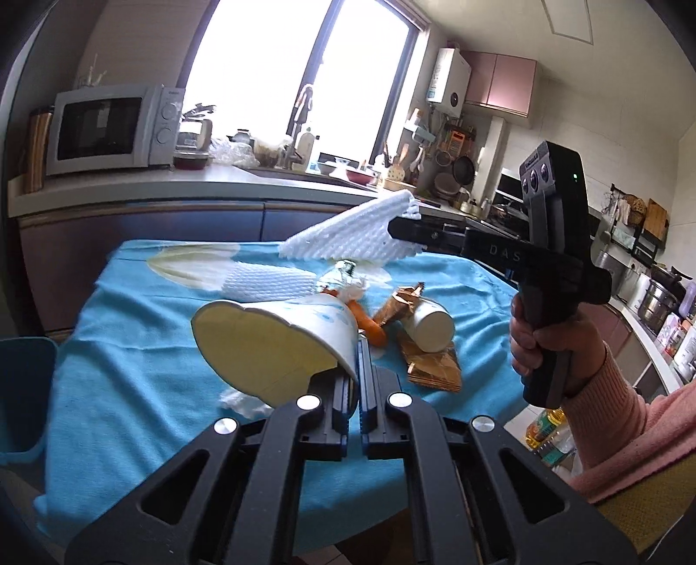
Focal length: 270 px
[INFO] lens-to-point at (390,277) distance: 50.9 cm.
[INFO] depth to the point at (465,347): 35.7 cm.
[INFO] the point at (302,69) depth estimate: 108.6 cm.
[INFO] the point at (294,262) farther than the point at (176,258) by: 10.0 cm.
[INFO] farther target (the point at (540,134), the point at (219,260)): The point at (540,134).
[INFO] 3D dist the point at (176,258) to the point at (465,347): 45.5 cm.
